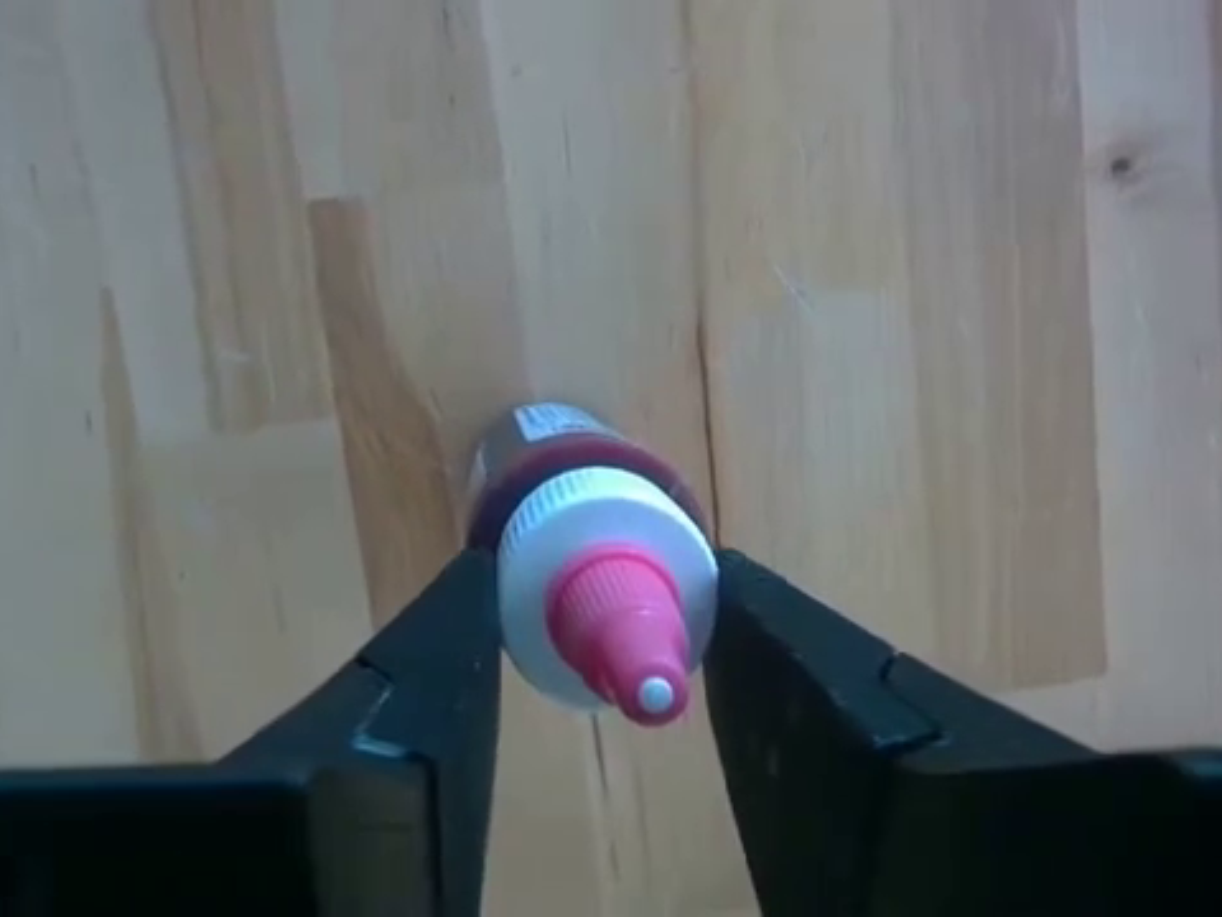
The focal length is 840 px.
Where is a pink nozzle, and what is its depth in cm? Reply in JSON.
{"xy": [619, 632], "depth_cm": 8.5}
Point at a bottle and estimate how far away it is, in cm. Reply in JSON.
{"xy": [584, 513], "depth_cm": 9.6}
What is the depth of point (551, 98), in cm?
17.9
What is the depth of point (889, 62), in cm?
18.3
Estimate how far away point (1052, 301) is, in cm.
19.3
